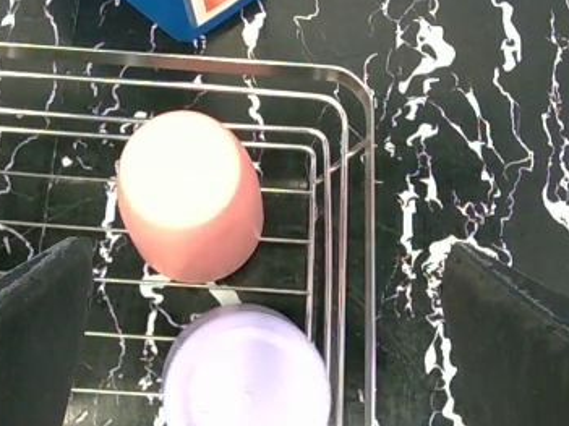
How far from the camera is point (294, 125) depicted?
1.378 feet

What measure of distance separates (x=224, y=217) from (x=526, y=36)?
0.275 m

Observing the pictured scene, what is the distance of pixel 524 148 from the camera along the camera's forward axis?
0.417 metres

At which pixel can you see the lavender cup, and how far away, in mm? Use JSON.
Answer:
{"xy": [247, 396], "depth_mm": 233}

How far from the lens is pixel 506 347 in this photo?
109mm

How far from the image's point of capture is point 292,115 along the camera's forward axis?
42.1 centimetres

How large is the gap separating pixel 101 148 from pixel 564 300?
0.357 metres

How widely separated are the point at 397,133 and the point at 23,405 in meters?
0.341

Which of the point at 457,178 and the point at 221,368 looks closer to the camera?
the point at 221,368

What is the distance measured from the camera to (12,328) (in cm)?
10.6

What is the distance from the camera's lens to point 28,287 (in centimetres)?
11.4

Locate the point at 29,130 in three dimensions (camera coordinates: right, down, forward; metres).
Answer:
(-0.171, -0.055, 0.417)

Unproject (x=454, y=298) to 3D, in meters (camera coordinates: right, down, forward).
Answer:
(0.037, 0.019, 0.141)

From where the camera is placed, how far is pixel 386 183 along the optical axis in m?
0.411

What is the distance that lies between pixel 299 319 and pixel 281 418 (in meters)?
0.161

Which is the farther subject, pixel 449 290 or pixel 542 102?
pixel 542 102

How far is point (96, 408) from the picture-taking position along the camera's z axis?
38.1cm

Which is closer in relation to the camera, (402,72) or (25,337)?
(25,337)
